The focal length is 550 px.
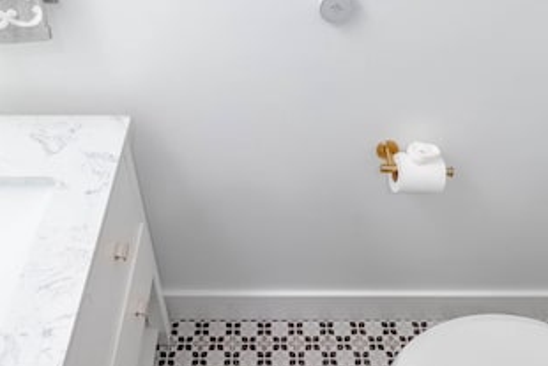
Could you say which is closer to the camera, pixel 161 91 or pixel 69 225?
pixel 69 225

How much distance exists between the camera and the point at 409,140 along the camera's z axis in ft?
4.24

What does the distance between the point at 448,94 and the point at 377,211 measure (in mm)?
388

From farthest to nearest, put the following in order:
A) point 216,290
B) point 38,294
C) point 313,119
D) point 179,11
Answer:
1. point 216,290
2. point 313,119
3. point 179,11
4. point 38,294

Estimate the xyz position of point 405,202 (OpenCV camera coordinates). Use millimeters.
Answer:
(339, 48, 1453)

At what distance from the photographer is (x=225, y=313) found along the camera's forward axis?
178cm

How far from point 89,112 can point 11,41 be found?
0.25 metres

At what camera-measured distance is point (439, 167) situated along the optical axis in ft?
4.06

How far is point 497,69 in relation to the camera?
1.17 metres

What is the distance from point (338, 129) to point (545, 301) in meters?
0.98

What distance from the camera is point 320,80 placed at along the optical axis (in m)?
1.17

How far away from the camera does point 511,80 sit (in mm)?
1189

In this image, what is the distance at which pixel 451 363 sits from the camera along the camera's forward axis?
1.28m

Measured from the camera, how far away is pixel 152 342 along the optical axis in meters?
1.68

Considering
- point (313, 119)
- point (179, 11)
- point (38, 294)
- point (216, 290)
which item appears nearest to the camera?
point (38, 294)

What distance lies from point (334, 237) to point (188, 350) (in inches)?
23.9

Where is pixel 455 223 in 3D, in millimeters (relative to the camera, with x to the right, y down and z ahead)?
(484, 107, 1515)

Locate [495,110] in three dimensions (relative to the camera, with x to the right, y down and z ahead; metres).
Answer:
(0.49, -0.16, 1.25)

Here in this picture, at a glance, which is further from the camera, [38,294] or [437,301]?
[437,301]

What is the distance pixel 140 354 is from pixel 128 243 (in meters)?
0.41

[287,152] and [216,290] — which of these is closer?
[287,152]

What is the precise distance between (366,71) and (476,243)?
2.24 feet

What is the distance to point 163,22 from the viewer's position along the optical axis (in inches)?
41.8
